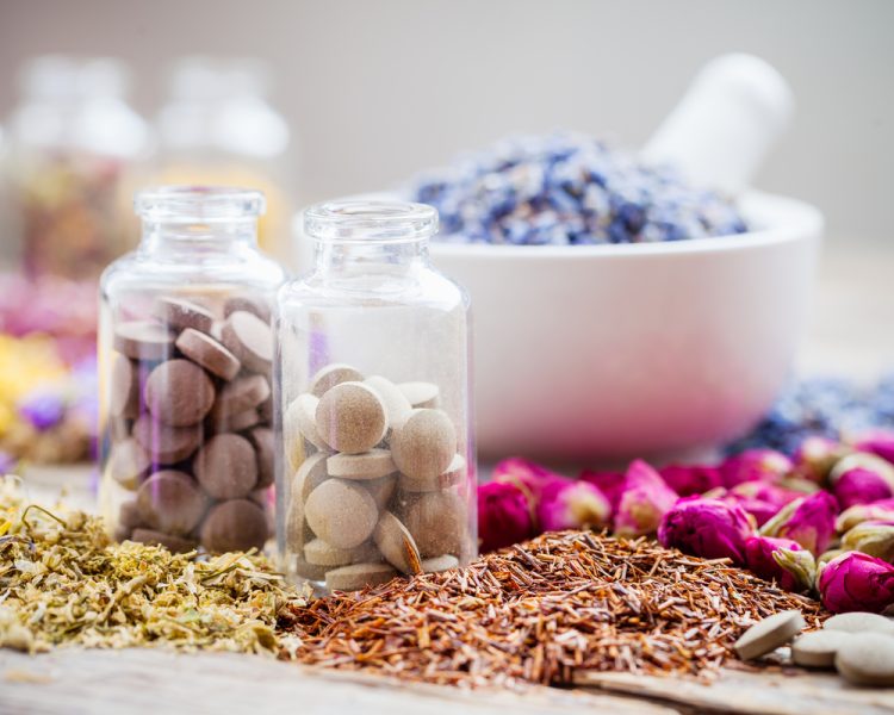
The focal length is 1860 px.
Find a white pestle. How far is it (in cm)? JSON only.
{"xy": [725, 123], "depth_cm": 36.0}
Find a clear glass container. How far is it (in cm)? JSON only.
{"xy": [374, 402], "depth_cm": 25.6}
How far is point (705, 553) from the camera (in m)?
0.268
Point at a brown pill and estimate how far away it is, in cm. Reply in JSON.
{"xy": [337, 554], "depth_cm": 25.9}
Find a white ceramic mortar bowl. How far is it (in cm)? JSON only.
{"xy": [635, 336], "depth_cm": 31.1}
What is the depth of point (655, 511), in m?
0.278
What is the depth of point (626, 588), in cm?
25.3
